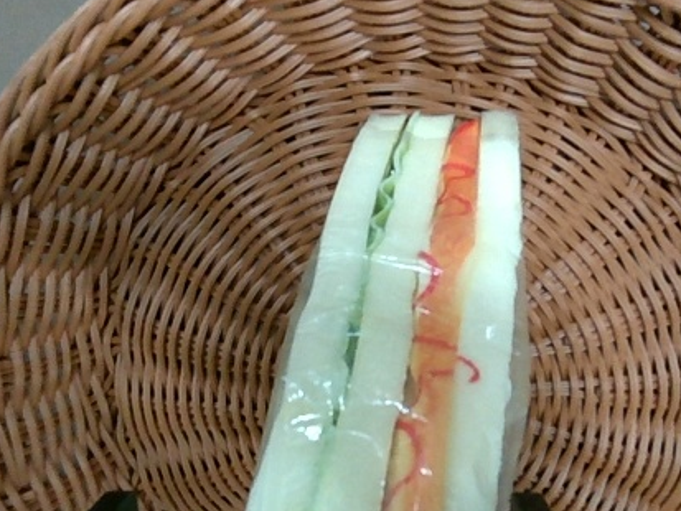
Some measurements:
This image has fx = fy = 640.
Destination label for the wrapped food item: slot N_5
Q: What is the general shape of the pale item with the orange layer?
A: Long and roughly rectangular
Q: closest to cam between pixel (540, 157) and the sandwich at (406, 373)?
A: The sandwich at (406, 373).
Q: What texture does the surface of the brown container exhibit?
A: It has a woven, wicker-like texture.
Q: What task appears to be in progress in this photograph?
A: A wrapped sandwich appears to be being placed into or picked up from a basket.
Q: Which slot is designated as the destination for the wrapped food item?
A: Slot N_5
